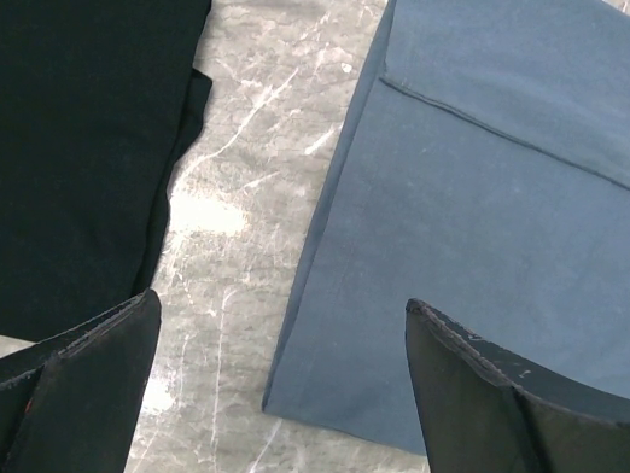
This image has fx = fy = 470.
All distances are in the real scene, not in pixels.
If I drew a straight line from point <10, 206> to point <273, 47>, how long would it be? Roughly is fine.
Roughly 0.19 meters
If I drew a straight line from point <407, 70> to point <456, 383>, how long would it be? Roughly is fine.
Roughly 0.27 meters
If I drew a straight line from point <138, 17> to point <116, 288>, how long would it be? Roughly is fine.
Roughly 0.16 meters
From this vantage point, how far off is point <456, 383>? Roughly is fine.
Roughly 0.10 meters
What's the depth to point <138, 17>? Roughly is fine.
Roughly 0.28 meters
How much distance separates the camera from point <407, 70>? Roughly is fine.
Roughly 0.33 meters
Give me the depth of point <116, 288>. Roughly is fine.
Roughly 0.26 meters
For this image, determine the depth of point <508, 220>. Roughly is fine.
Roughly 0.34 meters
